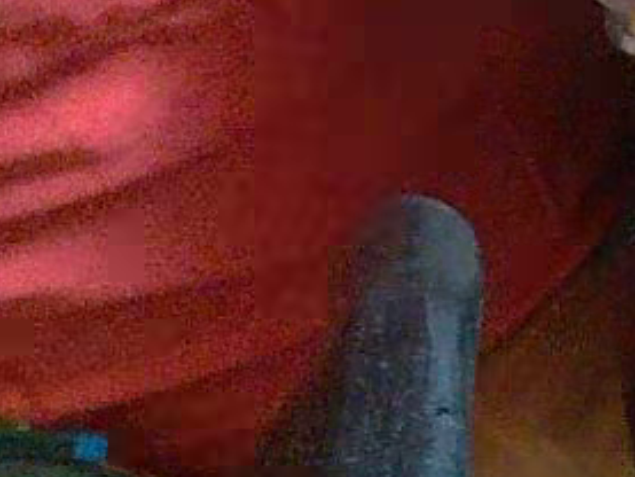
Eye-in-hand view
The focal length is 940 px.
Given pixel <65, 30> and pixel <69, 368>, return the one closer to the camera.
A) pixel <69, 368>
B) pixel <65, 30>
Answer: B
What's the depth of pixel <79, 170> in this frame?
A) 0.265 m
B) 0.126 m
Answer: A
Is pixel <136, 432> or is pixel <189, 267> the farther one from the camera?
A) pixel <189, 267>
B) pixel <136, 432>
Answer: B
Pixel <223, 299> is less than 0.9 m from camera, true?
A) Yes
B) No
Answer: A
